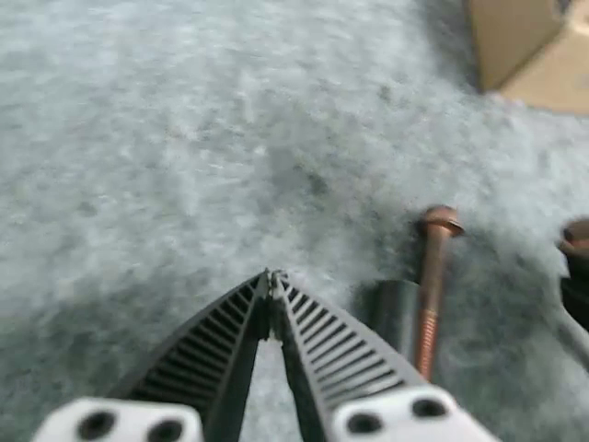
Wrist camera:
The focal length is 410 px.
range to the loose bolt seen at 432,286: 17 centimeters
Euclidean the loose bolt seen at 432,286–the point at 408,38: 14 centimeters
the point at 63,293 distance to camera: 15 centimeters
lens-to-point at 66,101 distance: 18 centimeters
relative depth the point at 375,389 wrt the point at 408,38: -15 centimeters
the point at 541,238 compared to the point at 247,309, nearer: the point at 247,309
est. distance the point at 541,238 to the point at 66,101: 22 centimeters
